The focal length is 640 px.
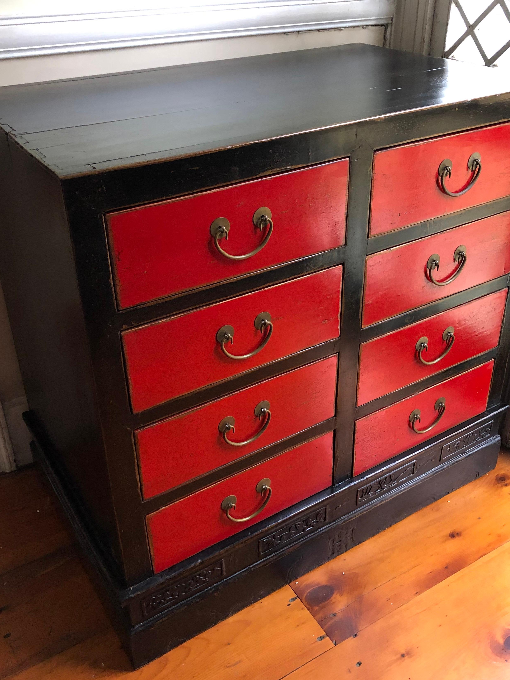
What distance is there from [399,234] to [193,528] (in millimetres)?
589

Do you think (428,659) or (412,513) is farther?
(412,513)

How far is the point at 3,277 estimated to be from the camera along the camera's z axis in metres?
1.26

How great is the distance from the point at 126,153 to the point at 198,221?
0.12 meters

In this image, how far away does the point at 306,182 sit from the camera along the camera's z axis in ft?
2.92

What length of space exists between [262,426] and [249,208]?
38 centimetres

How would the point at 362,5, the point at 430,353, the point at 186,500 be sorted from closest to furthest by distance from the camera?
the point at 186,500 < the point at 430,353 < the point at 362,5

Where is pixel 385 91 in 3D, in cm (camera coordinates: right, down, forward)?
(21, -41, 103)

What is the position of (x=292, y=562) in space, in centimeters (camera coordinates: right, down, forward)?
(7, 43, 125)

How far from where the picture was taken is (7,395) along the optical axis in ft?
4.76

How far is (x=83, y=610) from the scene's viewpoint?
1217 millimetres

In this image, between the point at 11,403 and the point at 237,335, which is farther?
the point at 11,403

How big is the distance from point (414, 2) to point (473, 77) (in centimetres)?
47

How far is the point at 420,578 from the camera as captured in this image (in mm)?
1276

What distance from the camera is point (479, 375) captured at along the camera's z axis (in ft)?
4.39

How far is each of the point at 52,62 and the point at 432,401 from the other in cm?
98

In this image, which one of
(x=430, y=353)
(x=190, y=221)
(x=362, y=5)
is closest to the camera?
(x=190, y=221)

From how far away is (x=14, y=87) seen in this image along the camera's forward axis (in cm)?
111

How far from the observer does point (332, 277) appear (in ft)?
3.27

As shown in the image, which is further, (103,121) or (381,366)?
(381,366)

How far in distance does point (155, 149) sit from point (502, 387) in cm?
100

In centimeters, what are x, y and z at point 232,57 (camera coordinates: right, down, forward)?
(-5, -60, 134)

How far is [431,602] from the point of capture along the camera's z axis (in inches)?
48.6
